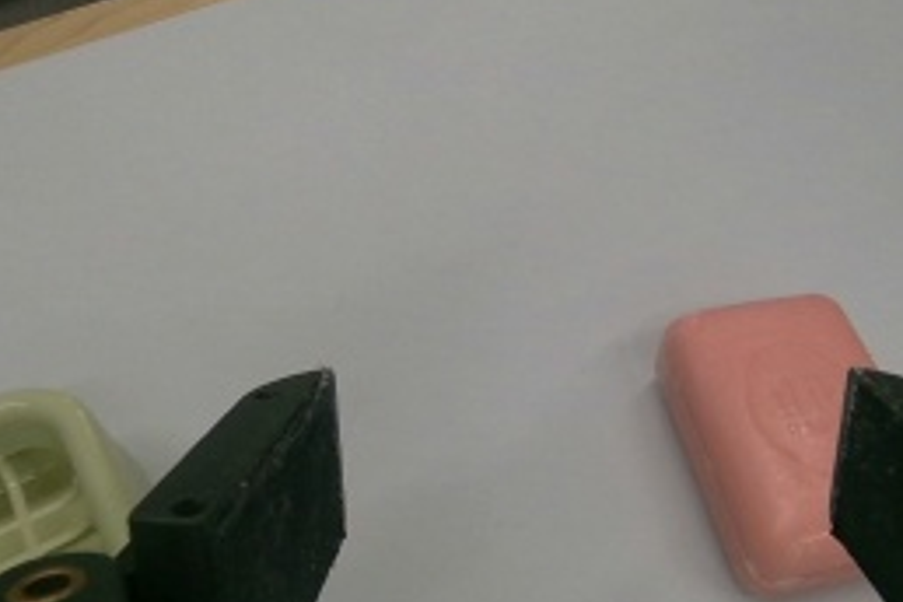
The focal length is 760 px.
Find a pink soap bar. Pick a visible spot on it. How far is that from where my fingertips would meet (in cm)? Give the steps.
Where the fingertips would meet: pixel (580, 418), depth ≈ 11.2 cm
Pink soap bar: pixel (761, 358), depth ≈ 19.7 cm
Ahead = object depth − fingertip depth = 19.7 − 11.2 = 8.5 cm
Right of the fingertips ≈ 5.5 cm
Down from the fingertips ≈ -1.0 cm
Straight-line distance = √(ahead² + right² + down²) = √(8.5² + 5.5² + (-1.0)²) = 10.2 cm
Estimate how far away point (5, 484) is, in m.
0.186
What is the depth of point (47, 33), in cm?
35.7
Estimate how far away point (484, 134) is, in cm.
29.3
